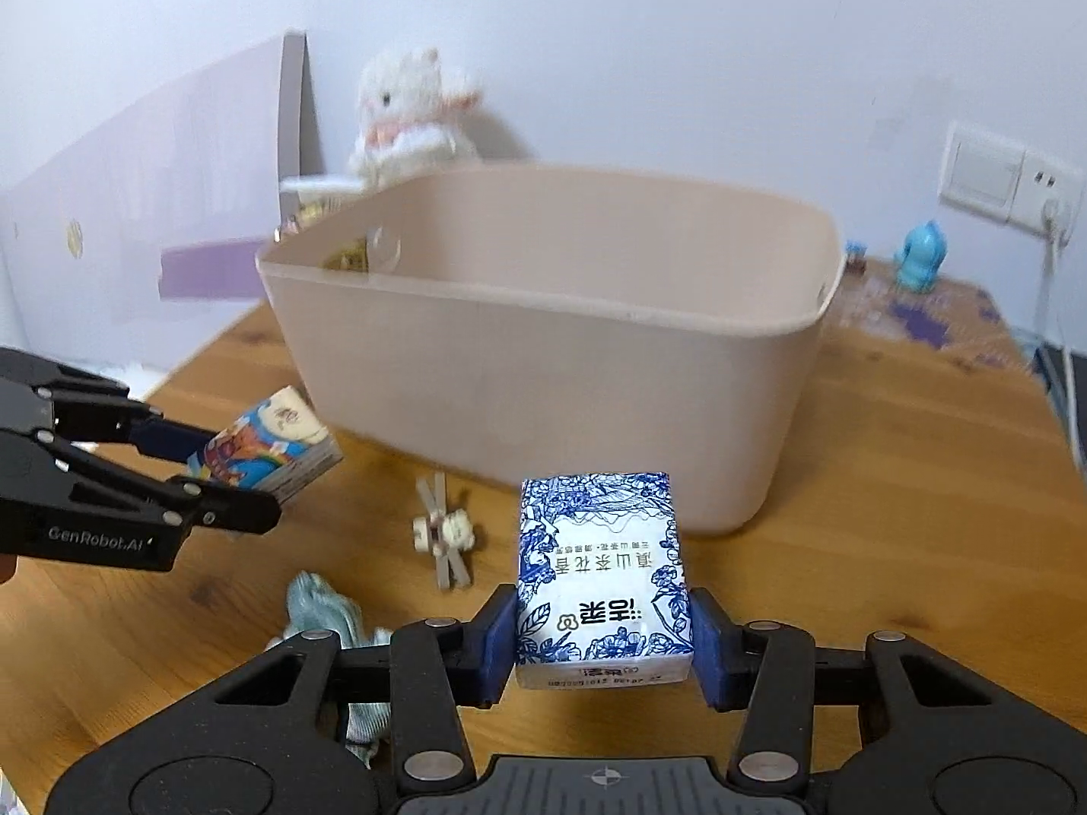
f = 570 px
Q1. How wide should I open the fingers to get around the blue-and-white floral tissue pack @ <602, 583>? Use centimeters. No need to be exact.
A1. Approximately 4 centimeters.

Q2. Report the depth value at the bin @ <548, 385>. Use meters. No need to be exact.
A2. Approximately 0.22 meters.

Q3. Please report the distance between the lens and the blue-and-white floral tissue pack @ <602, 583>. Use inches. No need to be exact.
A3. Approximately 5 inches.

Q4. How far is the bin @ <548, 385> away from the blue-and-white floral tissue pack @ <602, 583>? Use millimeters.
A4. Approximately 102 millimeters.

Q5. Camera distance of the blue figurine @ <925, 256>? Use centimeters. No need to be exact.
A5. Approximately 47 centimeters.

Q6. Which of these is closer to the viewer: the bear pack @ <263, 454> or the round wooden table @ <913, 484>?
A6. The bear pack.

